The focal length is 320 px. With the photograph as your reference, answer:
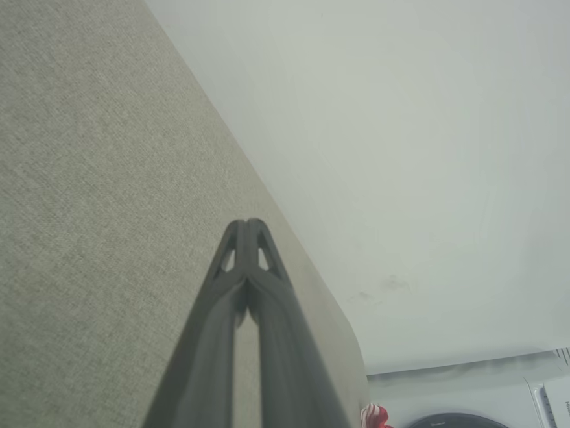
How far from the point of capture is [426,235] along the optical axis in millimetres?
808

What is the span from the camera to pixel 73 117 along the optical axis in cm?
18.8

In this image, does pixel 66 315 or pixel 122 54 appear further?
pixel 122 54

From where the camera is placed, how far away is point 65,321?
149mm

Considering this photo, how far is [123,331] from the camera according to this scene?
176 mm

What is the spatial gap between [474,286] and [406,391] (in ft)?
1.675

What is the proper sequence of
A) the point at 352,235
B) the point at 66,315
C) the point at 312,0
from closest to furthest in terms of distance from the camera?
the point at 66,315, the point at 312,0, the point at 352,235

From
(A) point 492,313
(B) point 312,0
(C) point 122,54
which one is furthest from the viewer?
(A) point 492,313

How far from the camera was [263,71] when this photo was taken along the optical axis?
579mm

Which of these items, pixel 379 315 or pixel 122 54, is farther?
pixel 379 315

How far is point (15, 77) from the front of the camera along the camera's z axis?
160 mm

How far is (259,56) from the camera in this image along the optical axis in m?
0.563

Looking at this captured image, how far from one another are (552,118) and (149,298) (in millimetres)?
788

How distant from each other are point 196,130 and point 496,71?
1.855ft

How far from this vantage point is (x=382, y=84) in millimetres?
596

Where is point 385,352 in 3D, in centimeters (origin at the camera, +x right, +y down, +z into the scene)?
(33.9, 46.7, 111.4)

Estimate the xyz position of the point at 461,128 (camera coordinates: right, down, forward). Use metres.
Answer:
(0.349, -0.171, 0.648)

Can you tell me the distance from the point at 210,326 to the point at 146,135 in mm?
223

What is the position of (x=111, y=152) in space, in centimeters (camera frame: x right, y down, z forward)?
(-11.8, -4.2, 20.8)

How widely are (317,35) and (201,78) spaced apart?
223 millimetres

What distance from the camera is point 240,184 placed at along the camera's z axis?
1.234 feet

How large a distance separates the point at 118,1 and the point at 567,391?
140.4 cm
